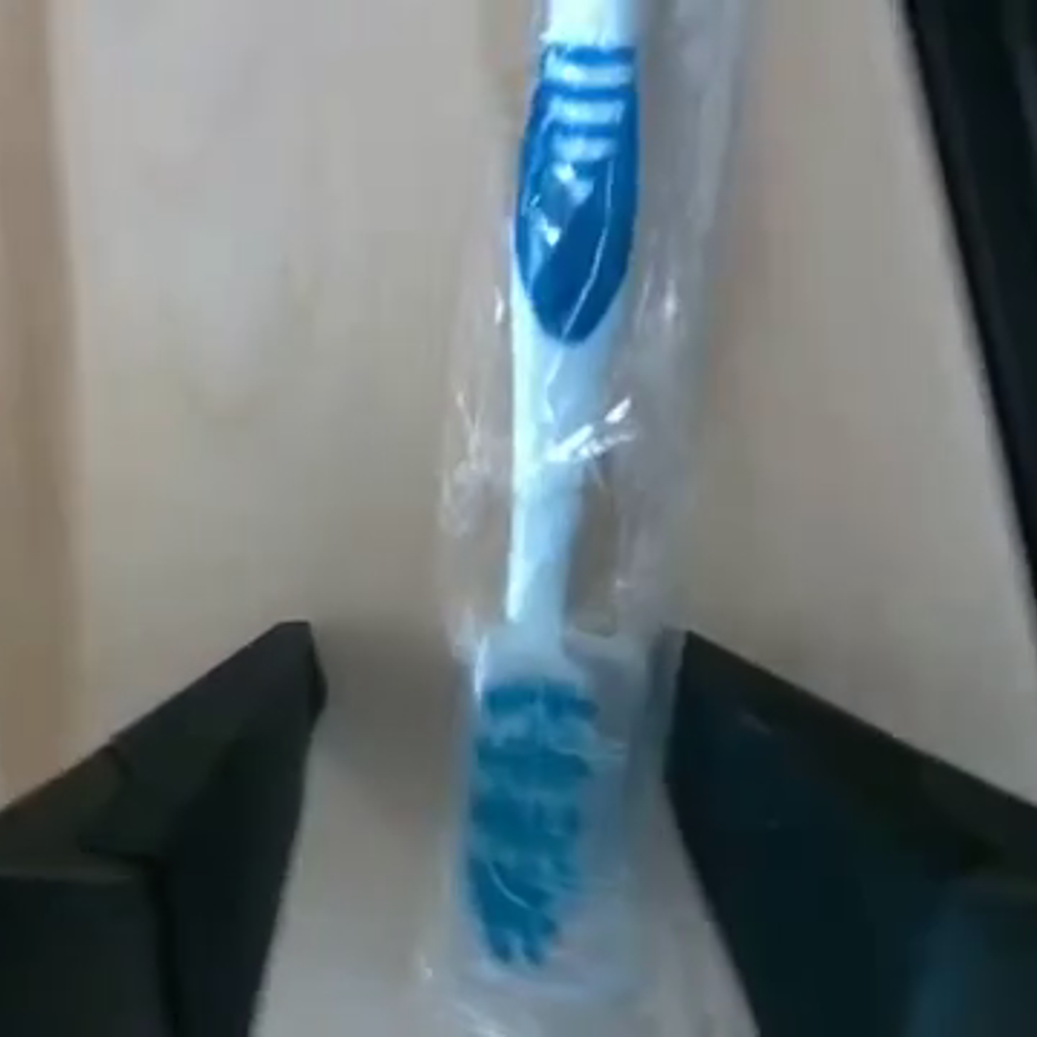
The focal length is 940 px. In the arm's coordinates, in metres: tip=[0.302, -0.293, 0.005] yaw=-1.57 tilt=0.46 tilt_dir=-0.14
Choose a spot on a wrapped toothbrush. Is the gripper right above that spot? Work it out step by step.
Wrapped toothbrush: at (554, 494)
Going straight down, the gripper lands at: (478, 689)
Offset right in the image ≈ 0.005 m
Offset up in the image ≈ 0.021 m
Image right, in the arm's axes = (cos(yaw), sin(yaw)) = (cos(-1.57), sin(-1.57)) = (0.001, -1.000)
Image up, in the arm's axes = (-sin(yaw), cos(yaw)) = (1.000, 0.001)
Move = offset right × image right + offset up × image up = 0.005 × (0.001, -1.000) + 0.021 × (1.000, 0.001) = (0.021, -0.005) m
Target = tip + move = (0.302, -0.293) + (0.021, -0.005) = (0.323, -0.298) m
Distance to move = √(0.021² + (-0.005)²) = 0.022 m
Lined up (within 0.02 m)? 0.022 ≥ 0.02, so no
